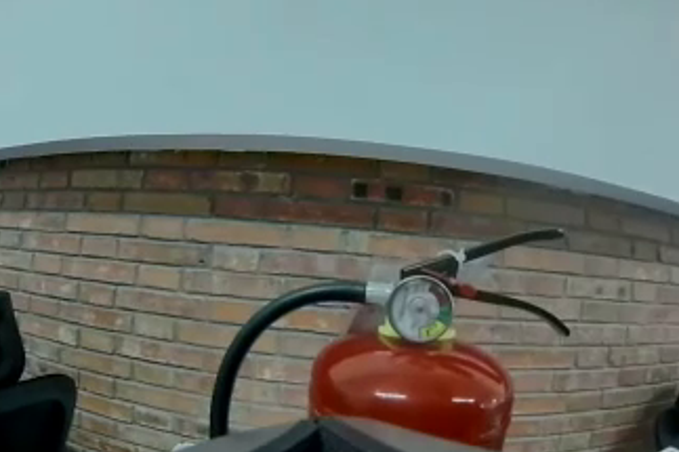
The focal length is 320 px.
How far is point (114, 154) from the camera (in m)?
0.708
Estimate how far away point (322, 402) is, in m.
0.172
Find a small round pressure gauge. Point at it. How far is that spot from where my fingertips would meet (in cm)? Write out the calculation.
Where the fingertips would meet: at (336, 410), depth: about 11.0 cm
Small round pressure gauge: at (423, 303), depth: about 16.9 cm
Forward = object depth - fingertip depth = 16.9 - 11.0 = 5.9 cm
Right of the fingertips: about 5.2 cm
Down from the fingertips: about -3.2 cm
Distance = sqrt(forward^2 + right^2 + down^2) = sqrt(5.9^2 + 5.2^2 + (-3.2)^2) = 8.5 cm
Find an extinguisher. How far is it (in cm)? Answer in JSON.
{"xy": [404, 366], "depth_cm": 16.0}
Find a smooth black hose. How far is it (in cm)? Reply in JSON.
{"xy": [324, 293], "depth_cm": 20.6}
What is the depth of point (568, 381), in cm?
65.3
